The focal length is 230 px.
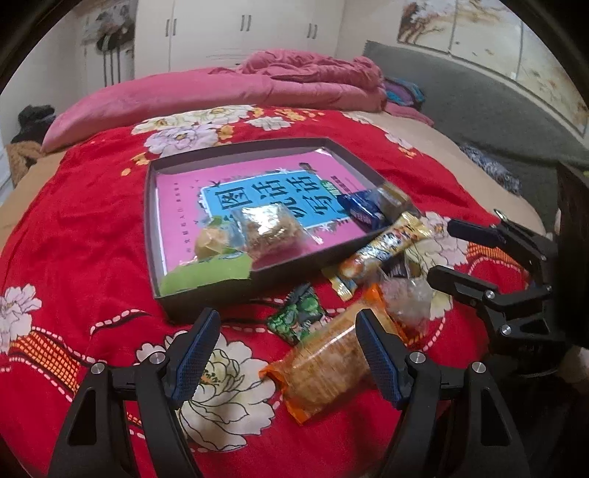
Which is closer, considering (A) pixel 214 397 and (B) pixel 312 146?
(A) pixel 214 397

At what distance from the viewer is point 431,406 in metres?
0.05

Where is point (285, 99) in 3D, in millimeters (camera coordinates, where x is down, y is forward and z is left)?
(-503, 626, 15)

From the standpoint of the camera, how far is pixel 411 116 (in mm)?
1128

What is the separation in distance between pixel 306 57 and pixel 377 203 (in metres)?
0.96

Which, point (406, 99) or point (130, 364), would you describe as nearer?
point (130, 364)

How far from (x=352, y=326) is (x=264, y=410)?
3.20 inches

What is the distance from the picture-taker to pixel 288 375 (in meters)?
0.12

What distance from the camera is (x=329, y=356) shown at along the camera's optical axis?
0.423 ft

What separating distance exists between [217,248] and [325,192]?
18.0 cm

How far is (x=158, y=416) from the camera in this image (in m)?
0.05

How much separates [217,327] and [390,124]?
1.00 metres

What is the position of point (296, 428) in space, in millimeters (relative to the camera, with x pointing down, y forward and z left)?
(117, 118, -4)

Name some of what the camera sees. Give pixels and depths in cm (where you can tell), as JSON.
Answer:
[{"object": "shallow dark box", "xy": [155, 235], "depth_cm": 19.7}, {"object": "clear snack bag", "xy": [271, 230]}, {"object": "red flowered blanket", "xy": [74, 235]}, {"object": "orange cracker pack", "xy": [324, 368], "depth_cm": 12.6}, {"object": "green pack", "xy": [212, 243], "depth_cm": 17.7}, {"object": "yellow bar", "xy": [387, 245], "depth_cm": 19.9}]

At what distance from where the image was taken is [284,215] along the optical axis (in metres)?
0.21

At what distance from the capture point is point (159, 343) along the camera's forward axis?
0.14m

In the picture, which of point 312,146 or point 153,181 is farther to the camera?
point 312,146

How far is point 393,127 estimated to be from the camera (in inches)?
29.61
